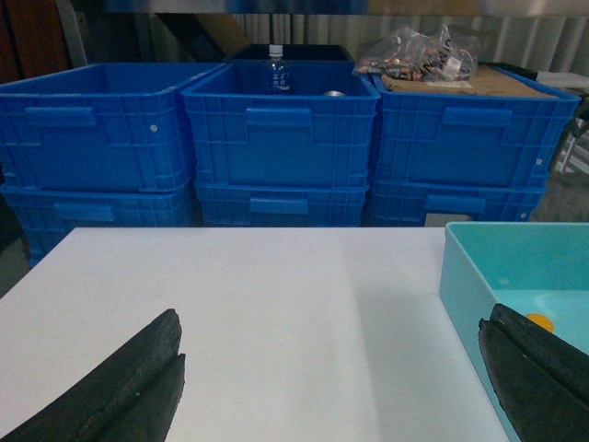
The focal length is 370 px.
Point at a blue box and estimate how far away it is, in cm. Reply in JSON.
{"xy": [304, 138], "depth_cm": 60.9}
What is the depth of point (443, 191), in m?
0.681
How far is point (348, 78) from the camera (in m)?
0.925
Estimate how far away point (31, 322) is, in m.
0.443
